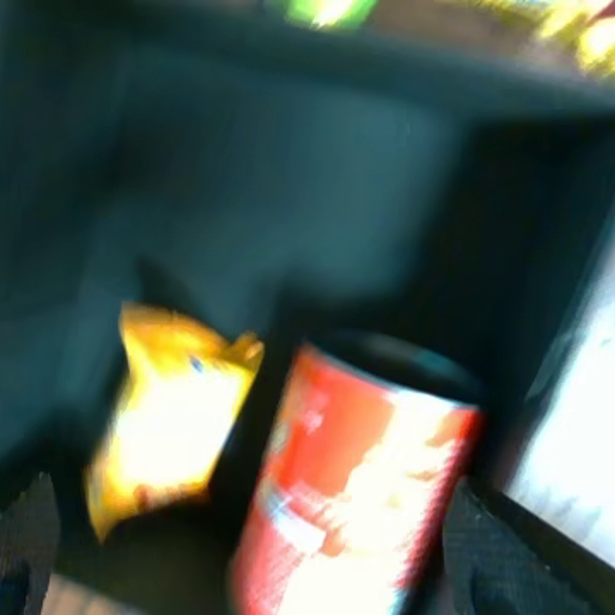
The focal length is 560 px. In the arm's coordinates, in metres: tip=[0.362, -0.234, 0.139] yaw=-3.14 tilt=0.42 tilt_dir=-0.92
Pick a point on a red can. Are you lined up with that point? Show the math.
Red can: at (376, 419)
Where the gripper would land: (315, 381)
Error right in the image ≈ 0.020 m
Error up in the image ≈ -0.009 m
Image right, in the arm's axes = (cos(yaw), sin(yaw)) = (cos(-3.14), sin(-3.14)) = (-1.000, -0.002)
Image up, in the arm's axes = (-sin(yaw), cos(yaw)) = (0.002, -1.000)
Move = error right × image right + error up × image up = 0.020 × (-1.000, -0.002) + (-0.009) × (0.002, -1.000) = (-0.020, 0.009) m
Goal = tip + move = (0.362, -0.234) + (-0.020, 0.009) = (0.342, -0.225) m
Distance to move = √((-0.020)² + 0.009²) = 0.022 m
Lined up (within 0.02 m)? 0.022 ≥ 0.02, so no
